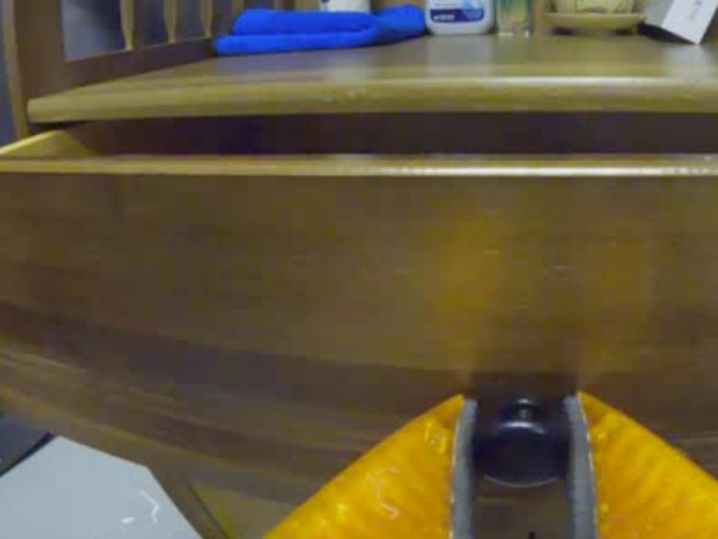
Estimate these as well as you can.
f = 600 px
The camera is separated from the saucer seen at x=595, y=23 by 39.5 cm.
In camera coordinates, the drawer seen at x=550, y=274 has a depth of 12.3 cm.
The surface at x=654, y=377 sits 12.9 cm from the camera.
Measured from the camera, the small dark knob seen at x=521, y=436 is 12.2 cm away.
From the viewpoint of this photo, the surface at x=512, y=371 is 13.9 cm away.
